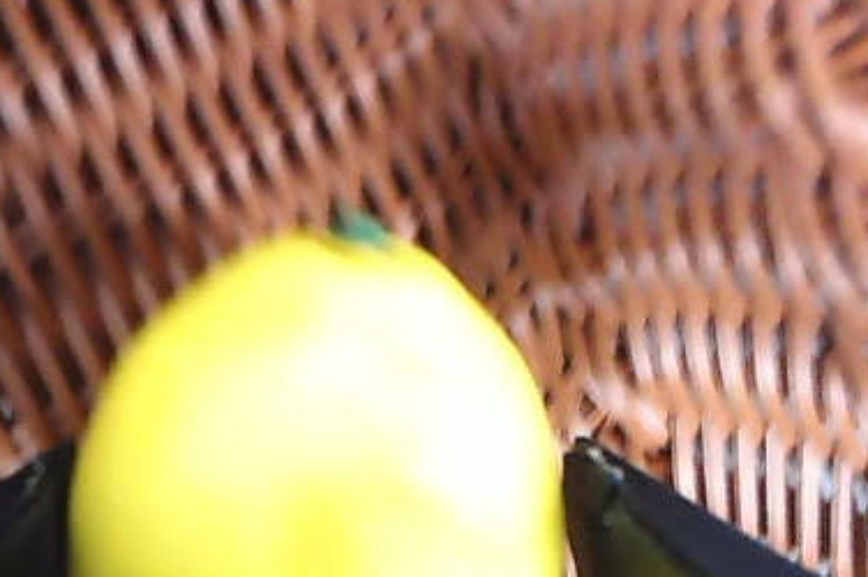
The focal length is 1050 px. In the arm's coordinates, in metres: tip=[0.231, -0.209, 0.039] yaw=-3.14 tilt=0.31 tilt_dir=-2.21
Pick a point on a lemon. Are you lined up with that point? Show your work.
Lemon: at (319, 527)
Where the gripper would land: (324, 476)
Offset right in the picture ≈ -0.005 m
Offset up in the picture ≈ 0.003 m
Picture right, in the arm's axes = (cos(yaw), sin(yaw)) = (cos(-3.14), sin(-3.14)) = (-1.000, -0.002)
Picture up, in the arm's axes = (-sin(yaw), cos(yaw)) = (0.002, -1.000)
Move = offset right × picture right + offset up × picture up = -0.005 × (-1.000, -0.002) + 0.003 × (0.002, -1.000) = (0.005, -0.003) m
Target = tip + move = (0.231, -0.209) + (0.005, -0.003) = (0.236, -0.212) m
Length of the move = √(0.005² + (-0.003)²) = 0.006 m
Lined up (within 0.02 m)? 0.006 < 0.02, so yes
